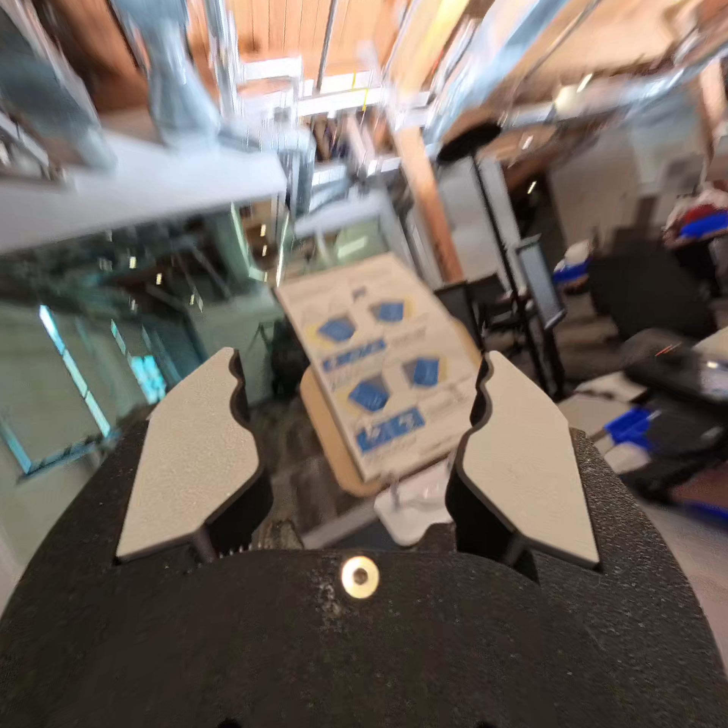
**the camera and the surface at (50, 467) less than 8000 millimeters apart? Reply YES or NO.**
YES

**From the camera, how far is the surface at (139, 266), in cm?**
It's roughly 390.3 centimeters from the lens.

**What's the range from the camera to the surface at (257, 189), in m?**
Its depth is about 2.590 meters.

